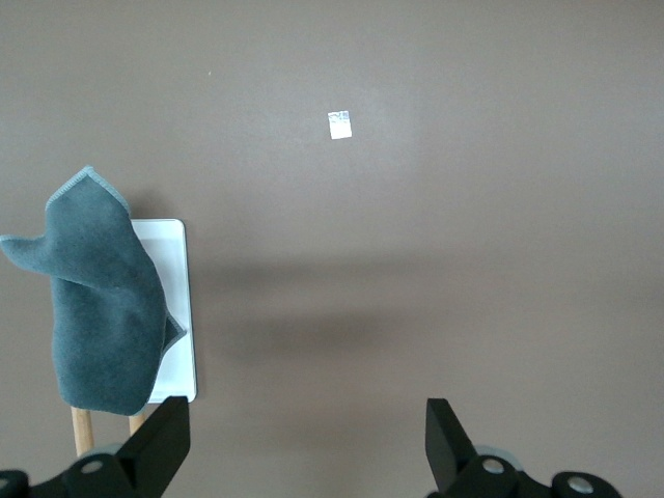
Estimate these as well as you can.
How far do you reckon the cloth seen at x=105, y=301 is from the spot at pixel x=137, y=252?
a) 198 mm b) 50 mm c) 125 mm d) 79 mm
b
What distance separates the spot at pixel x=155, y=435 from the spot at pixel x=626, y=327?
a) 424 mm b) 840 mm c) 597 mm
c
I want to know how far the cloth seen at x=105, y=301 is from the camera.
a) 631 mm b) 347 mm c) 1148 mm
b
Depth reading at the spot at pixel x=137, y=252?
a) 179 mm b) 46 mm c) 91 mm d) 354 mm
d
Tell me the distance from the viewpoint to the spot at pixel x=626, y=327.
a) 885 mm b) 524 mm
b
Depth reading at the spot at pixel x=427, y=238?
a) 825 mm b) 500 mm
b
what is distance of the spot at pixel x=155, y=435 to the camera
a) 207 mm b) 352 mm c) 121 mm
c
